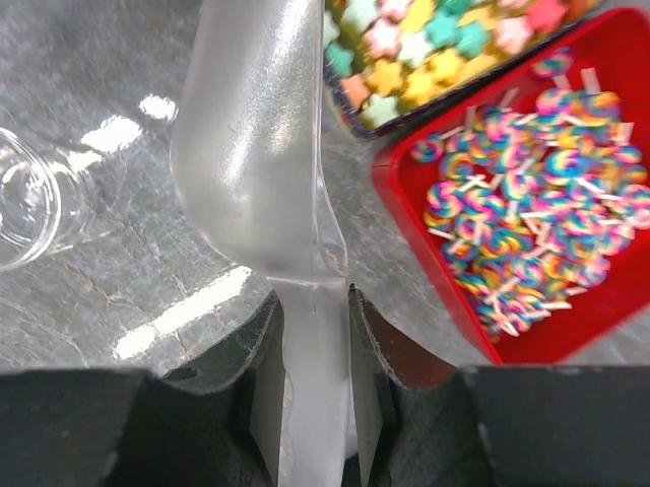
Tell me the distance between the camera and the scoop at (x=255, y=132). Report lengths in m. Leave out the unit.
Answer: 0.135
I want the depth gap: how far behind the surface at (x=628, y=368) is the surface at (x=469, y=101)? Report lengths in m. Leave out the unit.
Answer: 0.200
Estimate the distance from the camera to the red bin at (x=426, y=244). Report lengths in m. Leave out the unit.
Answer: 0.247
Estimate depth: the surface at (x=108, y=332). Report lengths in m. Leave out the unit.
Answer: 0.294
